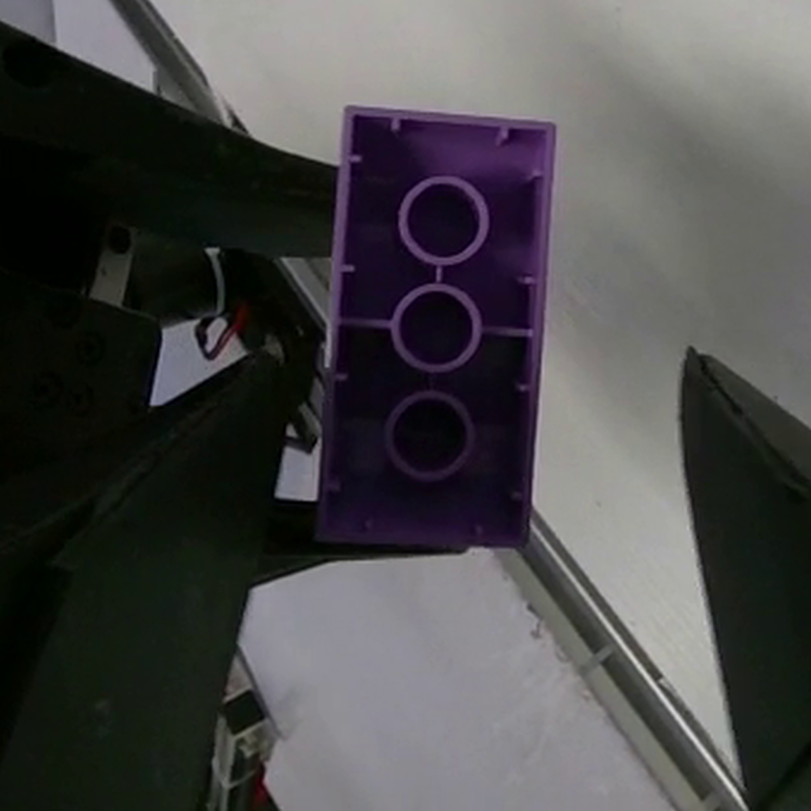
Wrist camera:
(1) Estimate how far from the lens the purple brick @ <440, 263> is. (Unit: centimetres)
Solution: 13.8
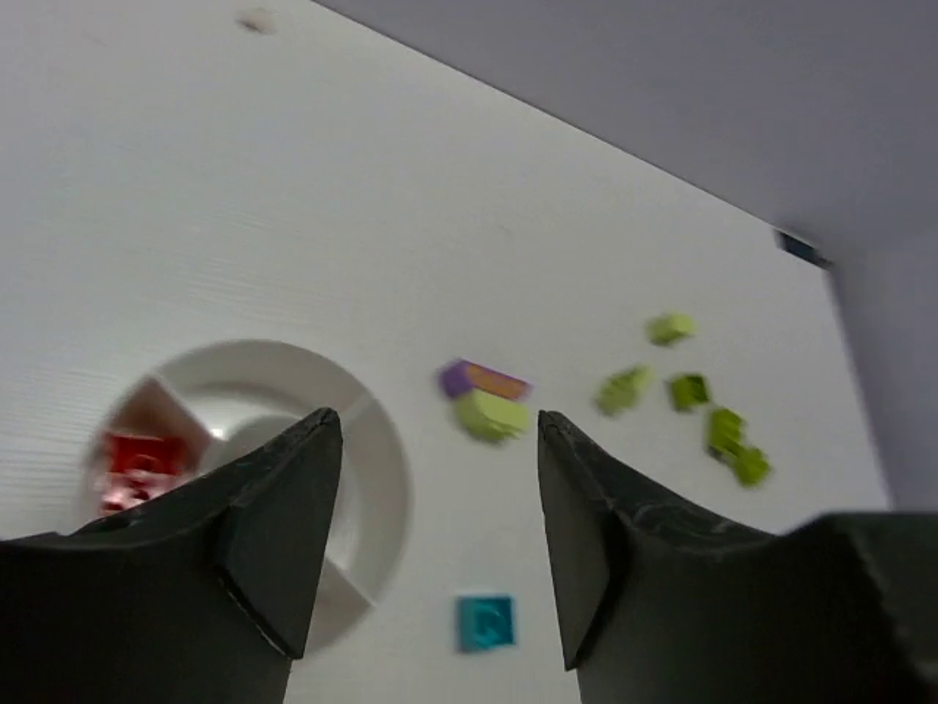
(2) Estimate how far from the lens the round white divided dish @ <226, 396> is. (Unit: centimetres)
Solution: 28.1
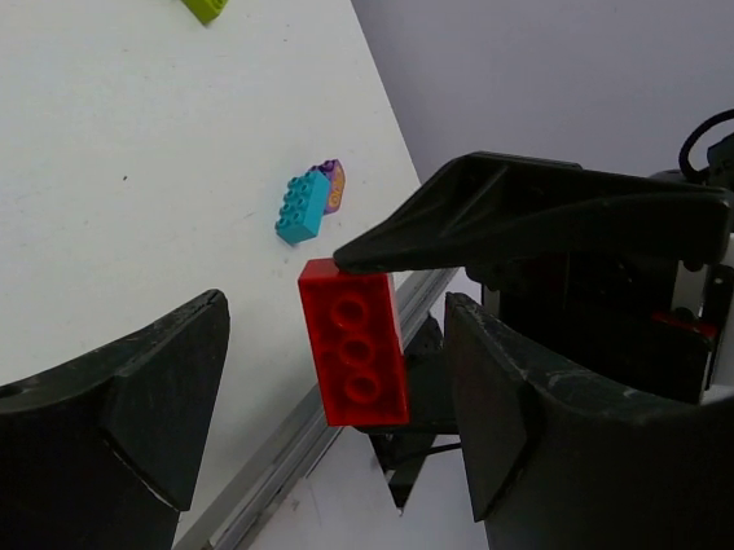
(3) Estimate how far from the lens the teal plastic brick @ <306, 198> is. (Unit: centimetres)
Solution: 44.6
